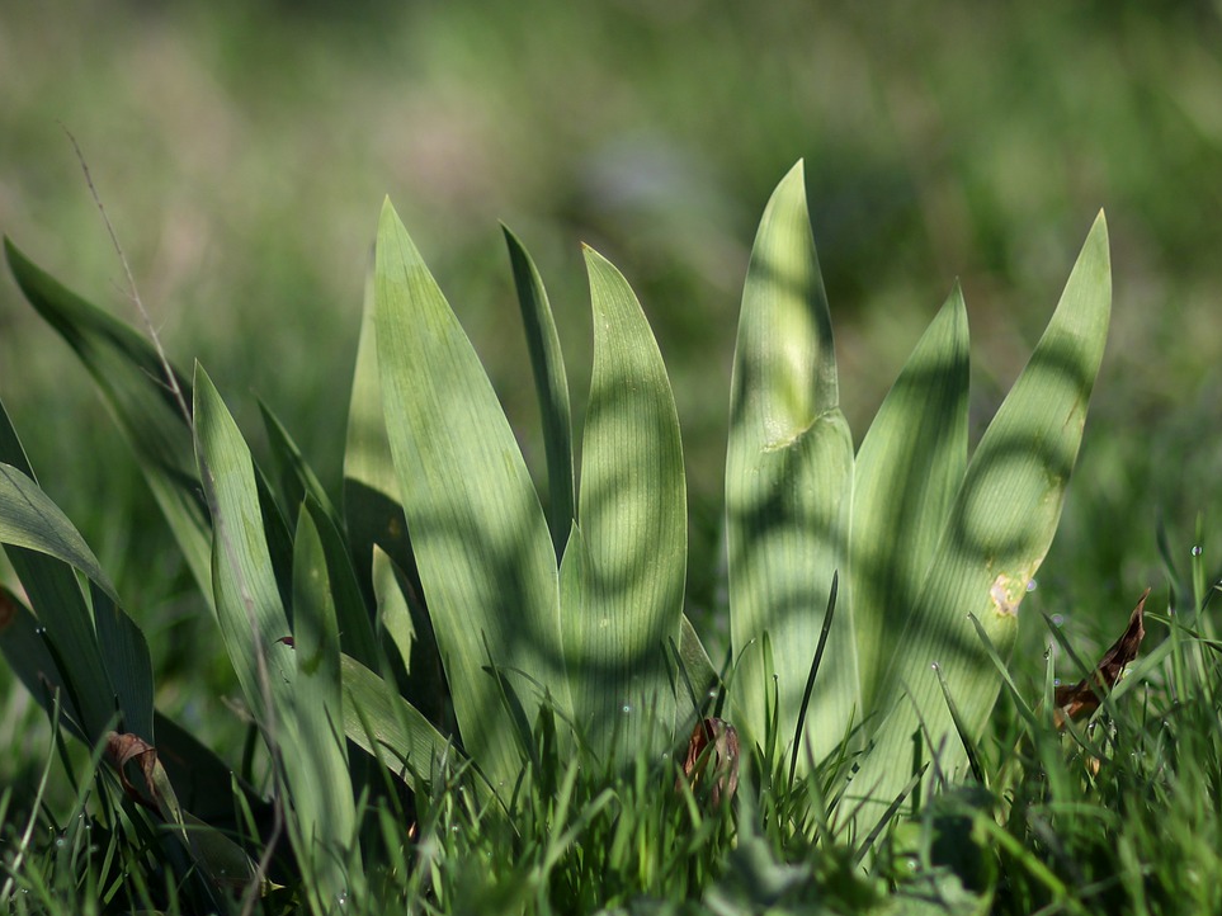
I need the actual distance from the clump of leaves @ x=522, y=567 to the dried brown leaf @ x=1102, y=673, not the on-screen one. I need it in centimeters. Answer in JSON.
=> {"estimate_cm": 14.6}
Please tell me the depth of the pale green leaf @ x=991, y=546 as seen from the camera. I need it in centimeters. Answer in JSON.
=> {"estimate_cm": 49.7}
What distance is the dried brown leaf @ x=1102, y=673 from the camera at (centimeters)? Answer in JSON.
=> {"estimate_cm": 50.4}
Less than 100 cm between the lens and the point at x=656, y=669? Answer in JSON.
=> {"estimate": true}
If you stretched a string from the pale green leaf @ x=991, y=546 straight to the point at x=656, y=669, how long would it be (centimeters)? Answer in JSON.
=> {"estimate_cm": 8.7}
